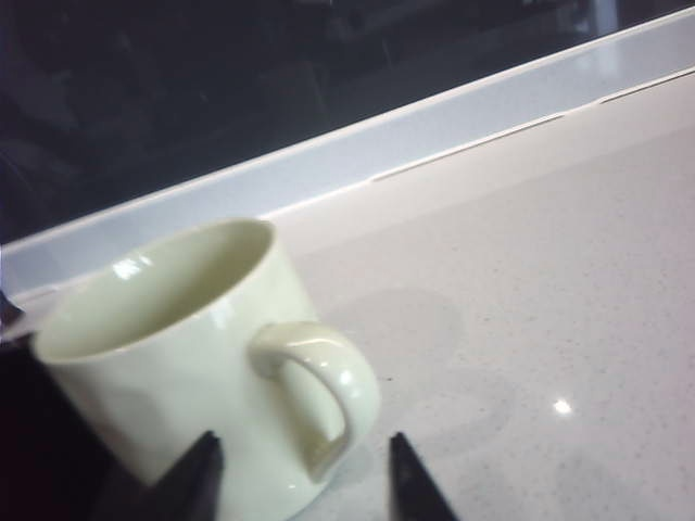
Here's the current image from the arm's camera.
* **closer one (point x=68, y=112, point x=49, y=338):** Point x=49, y=338
* **point x=111, y=483/point x=509, y=141 farther from lens:** Point x=509, y=141
* **Euclidean distance point x=77, y=104 to point x=476, y=43:** 38.1 cm
* **true distance point x=278, y=114 to point x=68, y=112:** 19.9 cm
* **measured depth of point x=278, y=114:** 48.3 cm
* **point x=77, y=104 range from camera:** 47.2 cm
* **point x=476, y=43 distance to camera:** 46.4 cm
